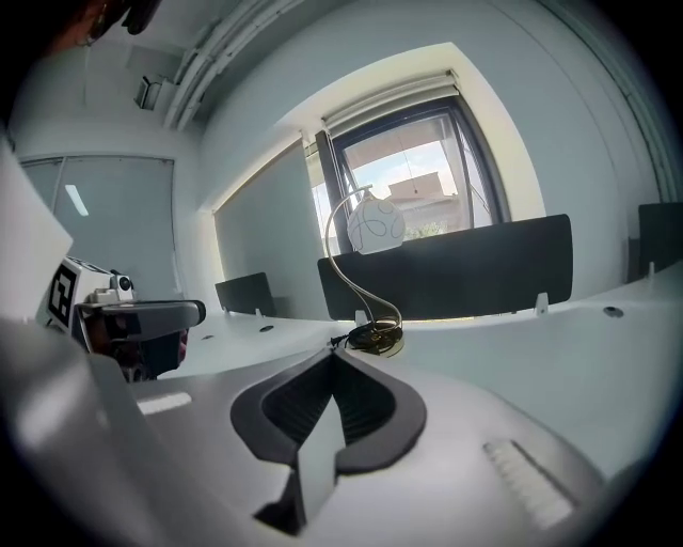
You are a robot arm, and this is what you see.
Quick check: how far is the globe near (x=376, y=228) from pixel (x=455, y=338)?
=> 12.9 inches
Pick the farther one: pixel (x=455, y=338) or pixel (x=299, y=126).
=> pixel (x=299, y=126)
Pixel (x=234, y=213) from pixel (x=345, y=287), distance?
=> 45.9 inches
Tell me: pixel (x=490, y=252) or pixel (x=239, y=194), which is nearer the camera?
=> pixel (x=490, y=252)
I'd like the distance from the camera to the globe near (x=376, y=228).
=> 12.0 inches
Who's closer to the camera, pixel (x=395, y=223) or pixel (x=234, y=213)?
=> pixel (x=395, y=223)
